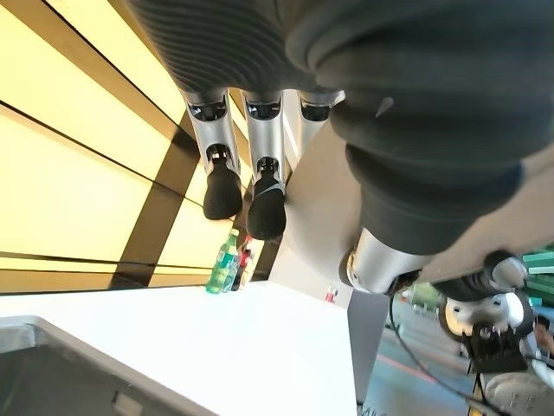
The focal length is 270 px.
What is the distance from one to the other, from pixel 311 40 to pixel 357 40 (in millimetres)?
10

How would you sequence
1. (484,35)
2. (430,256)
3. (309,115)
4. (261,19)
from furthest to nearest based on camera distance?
1. (309,115)
2. (430,256)
3. (261,19)
4. (484,35)

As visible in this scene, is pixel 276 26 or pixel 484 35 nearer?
pixel 484 35

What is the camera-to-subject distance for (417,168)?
0.066 metres

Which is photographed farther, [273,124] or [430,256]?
[273,124]

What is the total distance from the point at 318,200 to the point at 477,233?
150 millimetres

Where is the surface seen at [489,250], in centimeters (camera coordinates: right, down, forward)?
(16.9, 2.3, 22.2)

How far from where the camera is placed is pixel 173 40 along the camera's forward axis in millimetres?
76

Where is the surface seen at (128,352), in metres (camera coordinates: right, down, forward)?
(-0.248, 0.209, 0.440)

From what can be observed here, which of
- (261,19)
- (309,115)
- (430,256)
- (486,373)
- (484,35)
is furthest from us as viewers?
(486,373)

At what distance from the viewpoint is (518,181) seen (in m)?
0.065

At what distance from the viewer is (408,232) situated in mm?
82

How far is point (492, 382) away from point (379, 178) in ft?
1.282

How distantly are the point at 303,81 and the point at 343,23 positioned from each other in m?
0.039

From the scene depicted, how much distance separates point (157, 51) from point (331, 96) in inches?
2.91

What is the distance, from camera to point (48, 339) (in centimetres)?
42.5

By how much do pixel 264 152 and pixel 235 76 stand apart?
0.188 feet

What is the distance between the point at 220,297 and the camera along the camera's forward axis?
96.1cm

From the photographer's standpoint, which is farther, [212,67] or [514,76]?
[212,67]

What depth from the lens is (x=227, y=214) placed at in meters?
0.141

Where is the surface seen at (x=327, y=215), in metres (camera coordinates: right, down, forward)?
(0.023, -0.004, 0.138)

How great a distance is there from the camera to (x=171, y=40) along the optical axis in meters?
0.076

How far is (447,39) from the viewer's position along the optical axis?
46 millimetres
